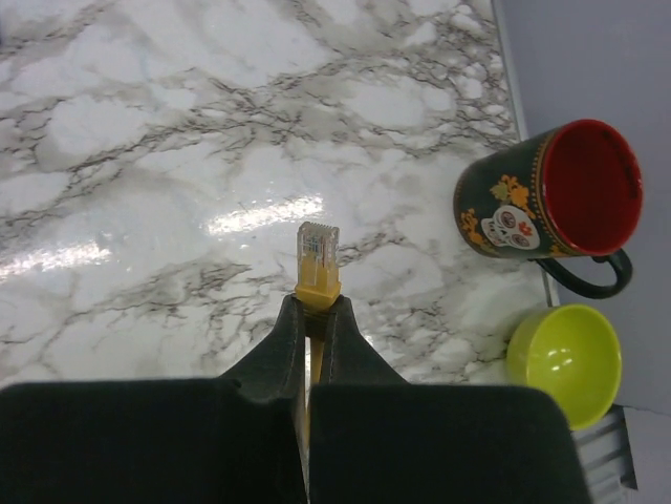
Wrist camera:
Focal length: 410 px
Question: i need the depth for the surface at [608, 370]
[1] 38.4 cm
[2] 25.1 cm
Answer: 1

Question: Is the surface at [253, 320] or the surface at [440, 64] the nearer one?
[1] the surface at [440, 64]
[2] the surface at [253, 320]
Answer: 2

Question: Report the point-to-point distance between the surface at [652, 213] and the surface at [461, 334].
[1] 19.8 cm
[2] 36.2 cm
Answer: 1

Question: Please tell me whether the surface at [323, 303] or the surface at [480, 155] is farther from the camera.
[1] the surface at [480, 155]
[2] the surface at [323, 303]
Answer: 1

